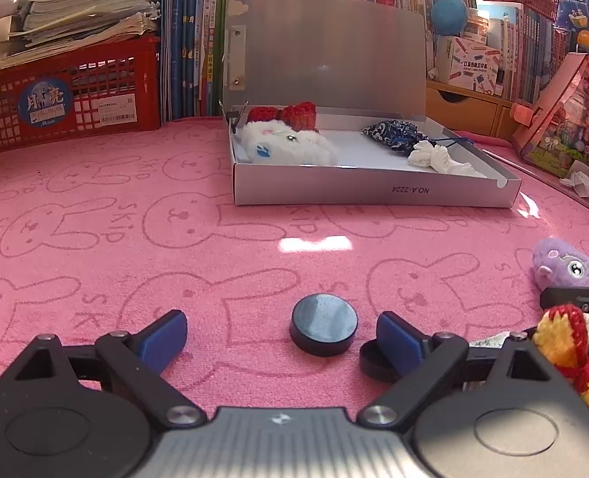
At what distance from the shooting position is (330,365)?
148mm

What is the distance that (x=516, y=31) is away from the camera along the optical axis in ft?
1.507

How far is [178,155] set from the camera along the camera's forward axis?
1.137ft

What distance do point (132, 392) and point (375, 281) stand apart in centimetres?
16.1

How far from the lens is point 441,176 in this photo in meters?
0.270

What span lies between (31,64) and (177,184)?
0.349 m

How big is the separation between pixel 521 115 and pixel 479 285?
1.559 ft

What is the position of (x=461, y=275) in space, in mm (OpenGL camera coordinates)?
(116, -25, -210)

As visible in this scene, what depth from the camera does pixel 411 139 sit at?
384 mm

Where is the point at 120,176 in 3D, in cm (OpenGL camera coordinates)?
(-17.2, 6.2, -29.5)

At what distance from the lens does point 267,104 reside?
440 millimetres

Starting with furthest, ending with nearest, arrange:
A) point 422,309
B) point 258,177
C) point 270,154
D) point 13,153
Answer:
point 13,153 → point 270,154 → point 258,177 → point 422,309

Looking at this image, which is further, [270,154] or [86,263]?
[270,154]

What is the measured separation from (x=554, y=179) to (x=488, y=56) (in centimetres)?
25.7

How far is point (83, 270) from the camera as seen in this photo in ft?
0.597

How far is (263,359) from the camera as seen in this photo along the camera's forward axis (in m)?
0.148

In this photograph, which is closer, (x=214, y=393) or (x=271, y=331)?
(x=214, y=393)

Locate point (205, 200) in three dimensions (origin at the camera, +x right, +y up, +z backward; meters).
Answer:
(-0.072, 0.032, -0.265)

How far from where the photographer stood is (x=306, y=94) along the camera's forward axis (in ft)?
1.469

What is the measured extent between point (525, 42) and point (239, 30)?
595 millimetres

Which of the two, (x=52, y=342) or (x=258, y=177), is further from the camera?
(x=258, y=177)

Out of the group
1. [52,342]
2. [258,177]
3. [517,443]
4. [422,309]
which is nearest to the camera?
[517,443]

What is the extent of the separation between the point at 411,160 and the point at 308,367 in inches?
11.61
